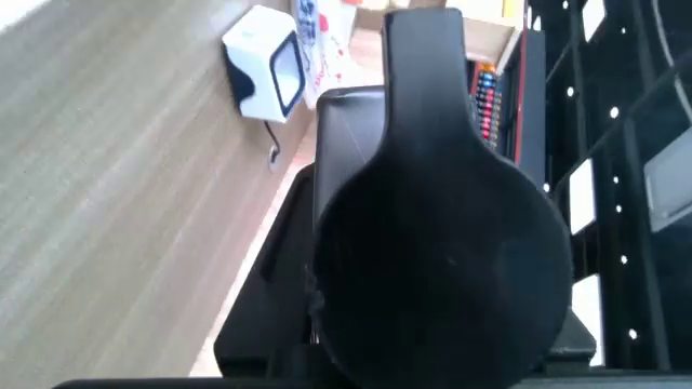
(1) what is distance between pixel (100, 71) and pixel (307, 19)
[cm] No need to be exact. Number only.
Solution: 36
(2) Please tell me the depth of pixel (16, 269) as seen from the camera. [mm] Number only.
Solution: 237
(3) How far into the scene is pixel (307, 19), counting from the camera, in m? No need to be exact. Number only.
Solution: 0.55
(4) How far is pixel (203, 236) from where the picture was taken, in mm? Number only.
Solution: 482
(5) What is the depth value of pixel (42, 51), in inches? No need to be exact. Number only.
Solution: 9
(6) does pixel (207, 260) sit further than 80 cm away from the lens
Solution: No
